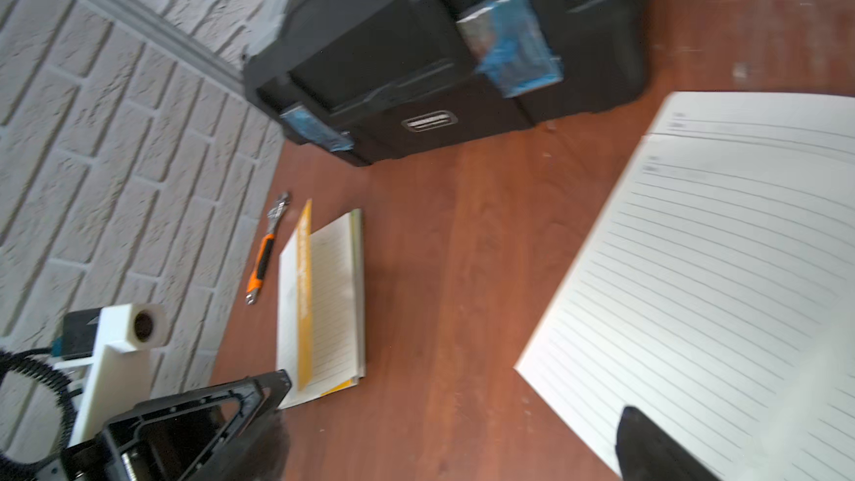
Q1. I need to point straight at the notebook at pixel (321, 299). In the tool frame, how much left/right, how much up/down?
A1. left: 0.170 meters / down: 0.160 meters

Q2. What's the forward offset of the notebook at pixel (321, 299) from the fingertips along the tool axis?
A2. about 0.277 meters

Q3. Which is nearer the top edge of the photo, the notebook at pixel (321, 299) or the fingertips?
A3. the notebook at pixel (321, 299)

